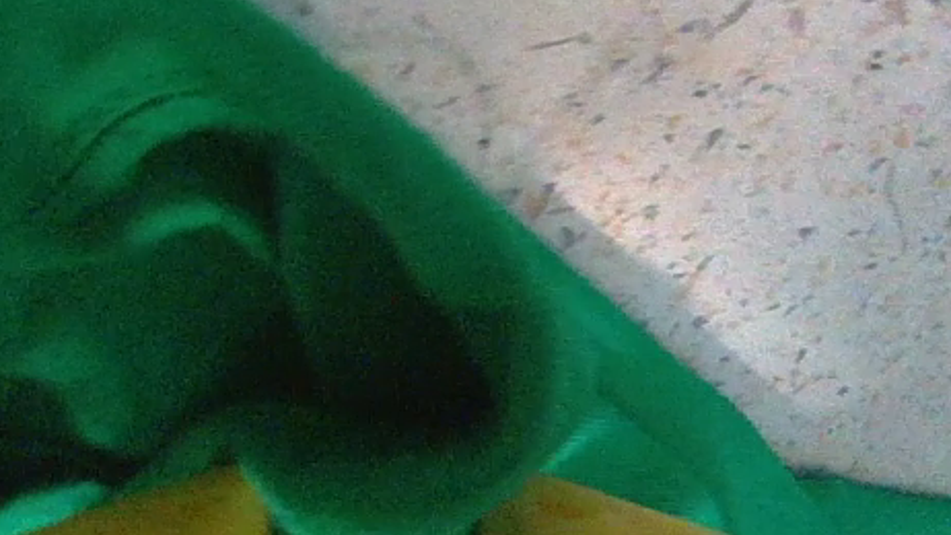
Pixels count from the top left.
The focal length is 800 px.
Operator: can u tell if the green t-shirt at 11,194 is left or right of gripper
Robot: left
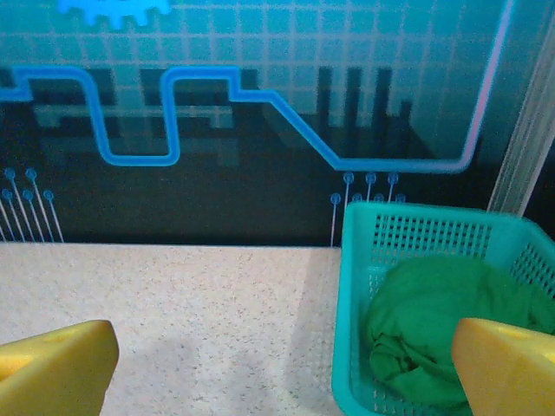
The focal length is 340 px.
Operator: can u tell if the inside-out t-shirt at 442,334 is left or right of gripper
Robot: right
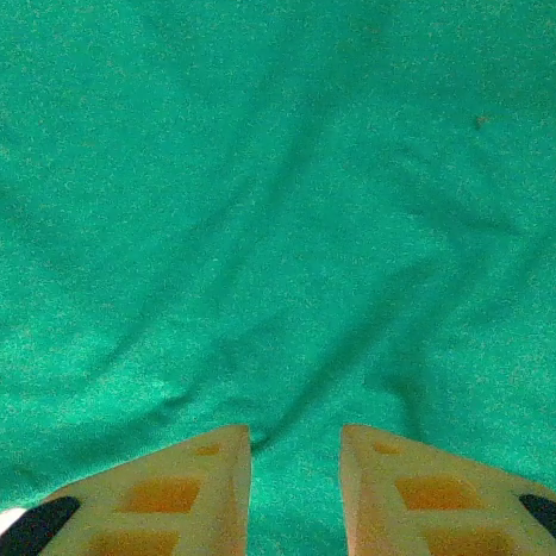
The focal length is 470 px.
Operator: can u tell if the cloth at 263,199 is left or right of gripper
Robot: left
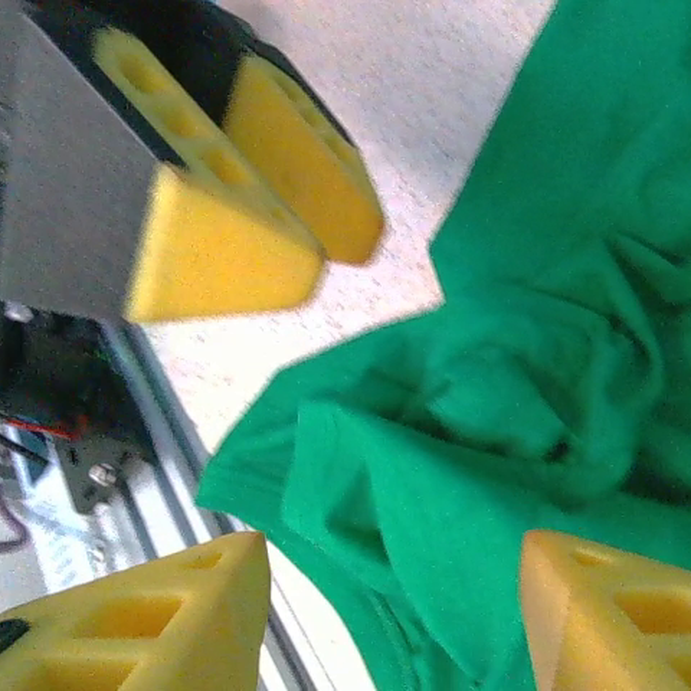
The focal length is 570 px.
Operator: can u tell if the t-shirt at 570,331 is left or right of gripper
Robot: right
